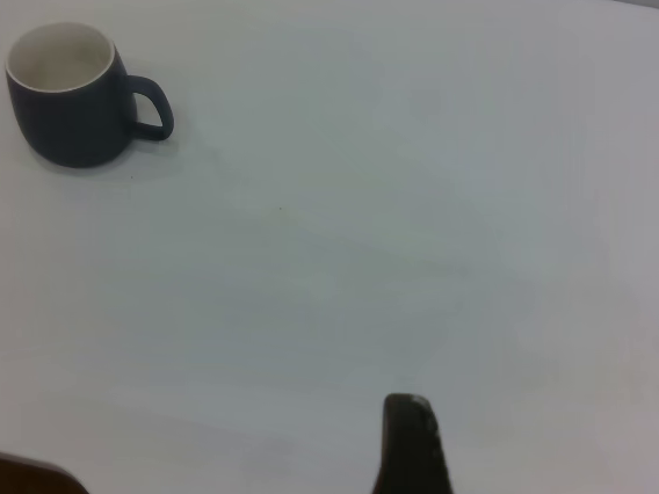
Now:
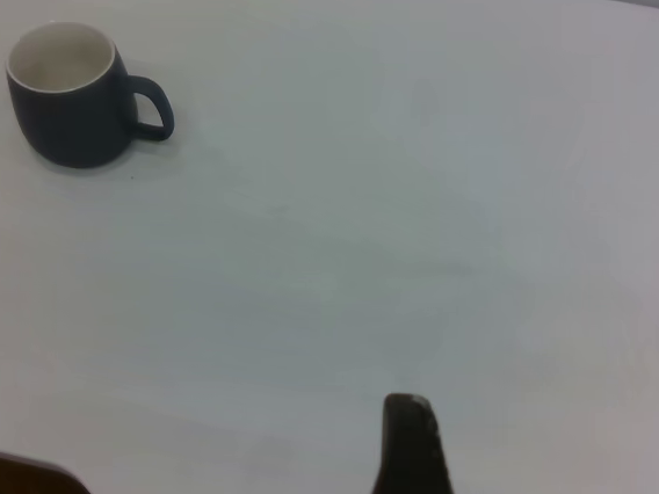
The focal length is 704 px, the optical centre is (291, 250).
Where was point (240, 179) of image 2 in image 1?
[240, 179]
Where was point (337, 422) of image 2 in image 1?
[336, 422]
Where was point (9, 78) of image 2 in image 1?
[9, 77]
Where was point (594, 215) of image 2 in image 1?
[593, 215]
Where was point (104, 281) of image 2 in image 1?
[104, 280]
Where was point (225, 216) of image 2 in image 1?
[224, 216]
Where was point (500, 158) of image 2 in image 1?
[499, 158]
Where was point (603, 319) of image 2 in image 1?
[603, 319]
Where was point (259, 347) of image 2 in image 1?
[258, 347]
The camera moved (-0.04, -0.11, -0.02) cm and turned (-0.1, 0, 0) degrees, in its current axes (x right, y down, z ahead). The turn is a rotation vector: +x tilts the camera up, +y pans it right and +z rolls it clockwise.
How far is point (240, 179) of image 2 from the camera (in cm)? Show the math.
Same point in image 1: (240, 179)
Lens distortion: small
Corrected for the turn = (240, 179) rotated by (0.1, 0, 0) degrees = (240, 178)
Parallax in y = 178 − 179 = -1 px, too small to triangulate
Depth ≈ 58.8 cm
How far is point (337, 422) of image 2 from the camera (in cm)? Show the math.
Same point in image 1: (336, 422)
Lens distortion: small
Corrected for the turn = (336, 422) rotated by (0.1, 0, 0) degrees = (336, 421)
Parallax in x = 336 − 337 = -1 px, too small to triangulate
Depth ≈ 47.9 cm
